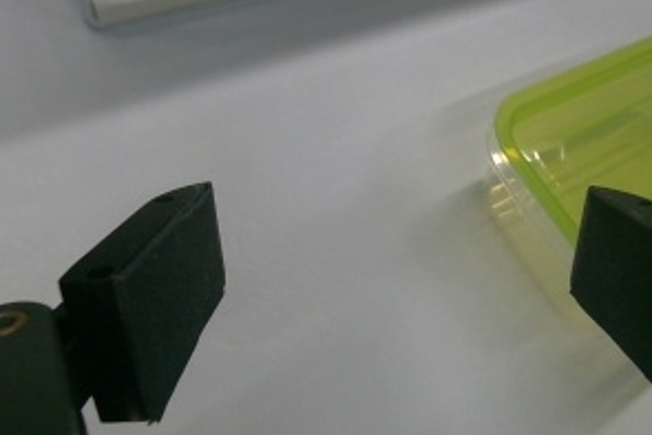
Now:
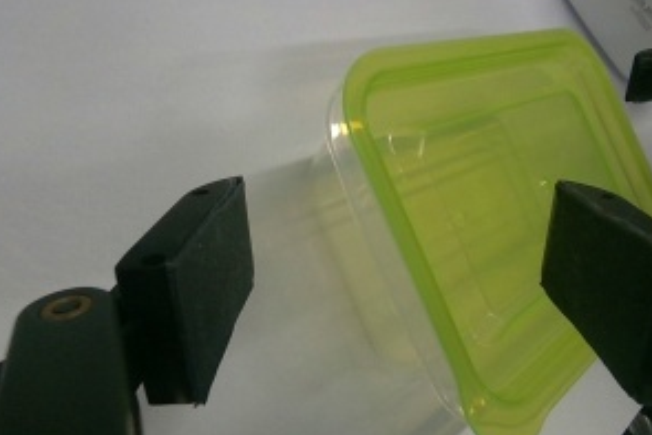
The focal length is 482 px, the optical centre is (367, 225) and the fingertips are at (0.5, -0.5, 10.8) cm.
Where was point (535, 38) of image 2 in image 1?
out of view
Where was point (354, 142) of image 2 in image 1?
[511, 161]
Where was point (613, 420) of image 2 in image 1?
out of view
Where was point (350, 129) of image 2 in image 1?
[505, 152]
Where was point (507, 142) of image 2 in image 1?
out of view
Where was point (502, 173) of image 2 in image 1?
out of view
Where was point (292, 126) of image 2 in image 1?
[464, 160]
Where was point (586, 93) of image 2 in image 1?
out of view
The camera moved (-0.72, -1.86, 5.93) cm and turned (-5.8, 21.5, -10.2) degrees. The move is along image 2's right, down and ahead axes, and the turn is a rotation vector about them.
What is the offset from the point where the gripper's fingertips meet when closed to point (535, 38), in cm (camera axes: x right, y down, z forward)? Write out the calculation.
In image 1: out of view, so can't triangulate
Depth: about 19.5 cm
Right of the camera = (x - centre x) * depth / focal length = (535 - 367) * 19.5 / 482 = 6.8 cm
Down from the camera = (y - centre y) * depth / focal length = (38 - 225) * 19.5 / 482 = -7.6 cm
From the fingertips = (right, down, depth) - fingertips = (6.8, -7.6, 19.5) - (0.5, -0.5, 10.8) = (6.3, -7.1, 8.7) cm
Between the fingers? no
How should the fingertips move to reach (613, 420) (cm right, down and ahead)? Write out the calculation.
In image 1: out of view, so can't triangulate
Depth: about 23.1 cm
Right of the camera: about 11.9 cm
Down from the camera: about 9.5 cm
From the fingertips = (right, down, depth) - fingertips = (11.9, 9.5, 23.1) - (0.5, -0.5, 10.8) = (11.4, 10.0, 12.3) cm
Between the fingers? no
